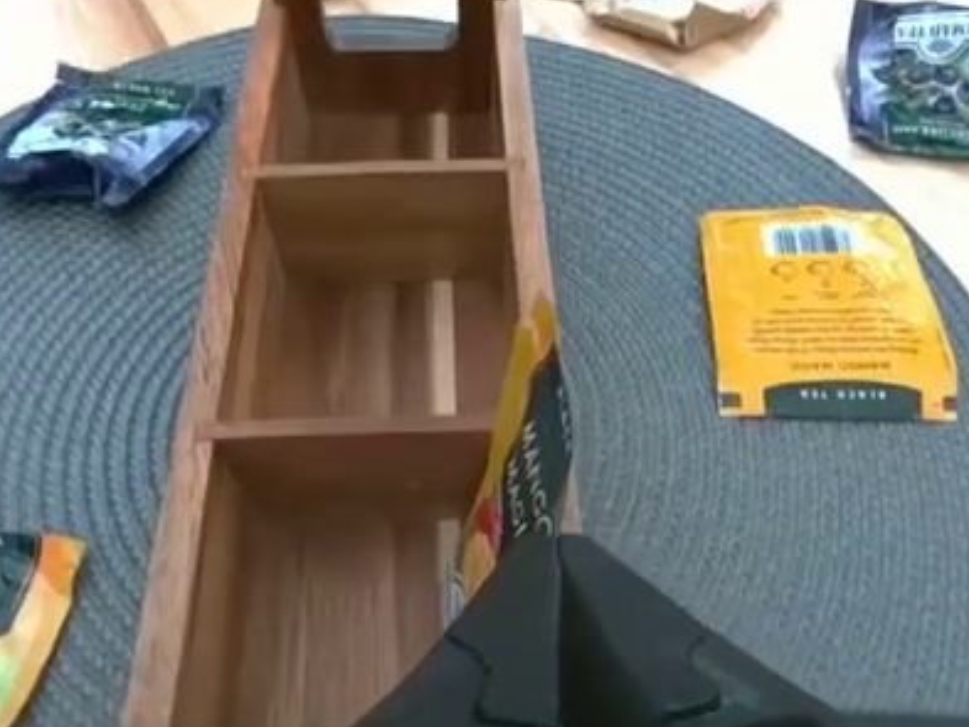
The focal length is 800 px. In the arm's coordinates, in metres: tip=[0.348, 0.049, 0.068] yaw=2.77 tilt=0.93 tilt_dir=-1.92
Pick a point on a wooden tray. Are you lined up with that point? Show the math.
Wooden tray: pixel (380, 247)
Going straight down, the gripper lands at: (531, 712)
Gap right in the image ≈ -0.039 m
Gap up in the image ≈ 0.120 m
Image right, in the arm's axes = (cos(yaw), sin(yaw)) = (cos(2.77), sin(2.77)) = (-0.932, 0.363)
Image up, in the arm's axes = (-sin(yaw), cos(yaw)) = (-0.363, -0.932)
Move = gap right × image right + gap up × image up = -0.039 × (-0.932, 0.363) + 0.120 × (-0.363, -0.932) = (-0.007, -0.126) m
New position = tip + move = (0.348, 0.049) + (-0.007, -0.126) = (0.341, -0.077) m
Distance to move = √((-0.007)² + (-0.126)²) = 0.126 m
Lined up (within 0.02 m)? 0.126 ≥ 0.02, so no
